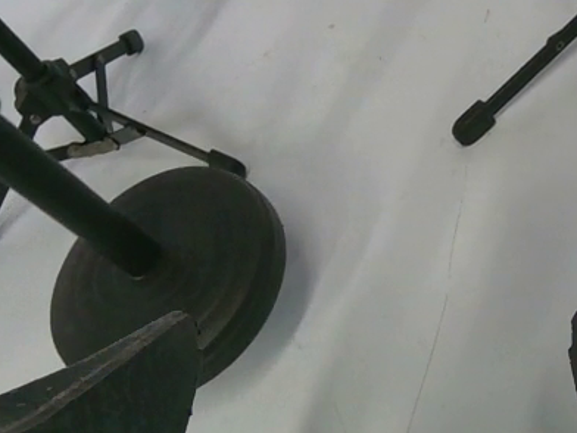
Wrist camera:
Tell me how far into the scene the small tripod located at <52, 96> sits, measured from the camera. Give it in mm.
393 mm.

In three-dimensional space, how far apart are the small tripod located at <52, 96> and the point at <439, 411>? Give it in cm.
I get 28.4 cm.

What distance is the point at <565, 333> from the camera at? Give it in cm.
About 24.1 cm.

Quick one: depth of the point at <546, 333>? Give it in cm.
Roughly 24.4 cm.

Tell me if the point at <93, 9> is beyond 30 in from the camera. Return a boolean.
False

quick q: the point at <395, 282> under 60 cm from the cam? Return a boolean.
True

